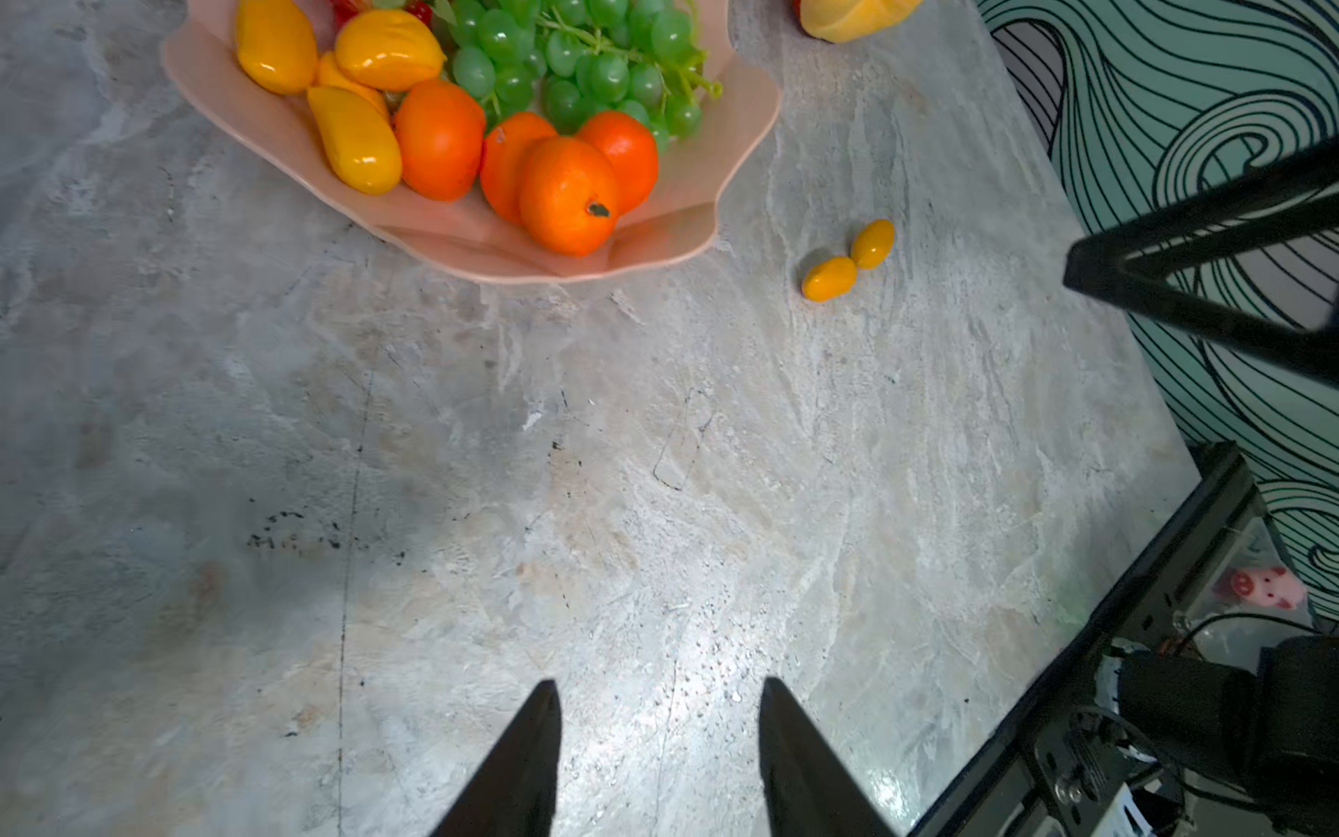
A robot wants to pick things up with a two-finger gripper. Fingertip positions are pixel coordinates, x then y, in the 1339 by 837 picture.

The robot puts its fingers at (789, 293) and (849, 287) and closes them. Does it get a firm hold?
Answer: Yes

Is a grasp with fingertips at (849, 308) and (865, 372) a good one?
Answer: No

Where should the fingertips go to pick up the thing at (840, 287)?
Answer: [[812, 255], [827, 318]]

